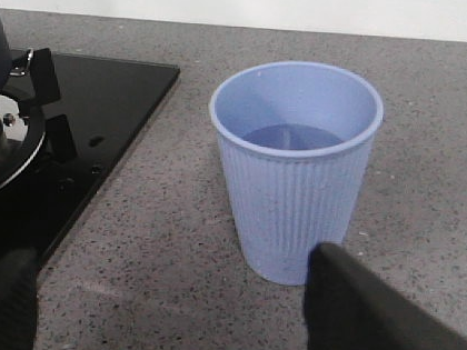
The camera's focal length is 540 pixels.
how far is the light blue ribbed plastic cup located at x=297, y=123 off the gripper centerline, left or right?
It's 0.072 m right.

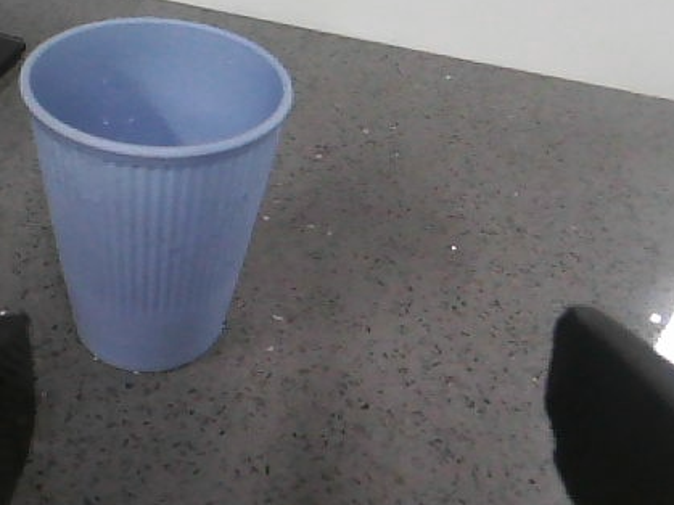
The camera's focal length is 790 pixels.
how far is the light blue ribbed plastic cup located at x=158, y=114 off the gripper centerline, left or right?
It's 0.049 m left.

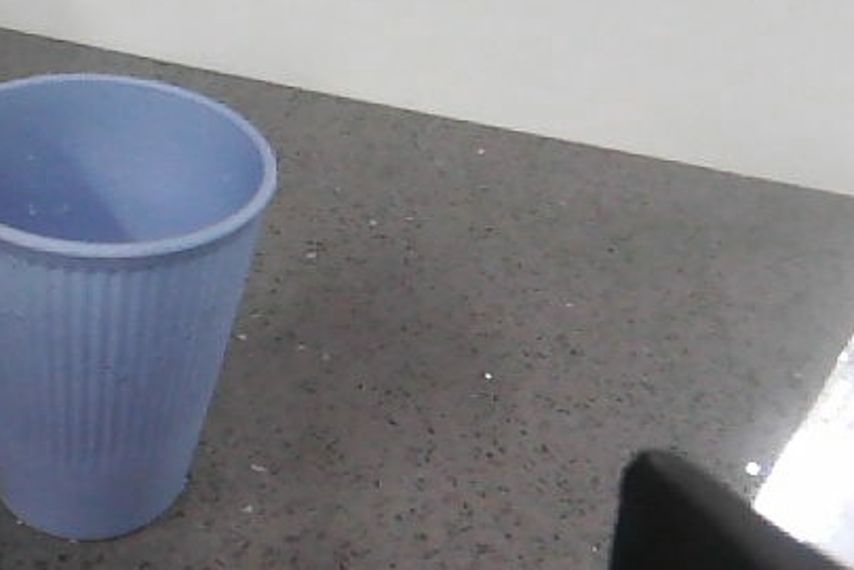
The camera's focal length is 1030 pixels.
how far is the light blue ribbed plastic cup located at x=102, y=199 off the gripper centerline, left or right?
It's 0.049 m left.

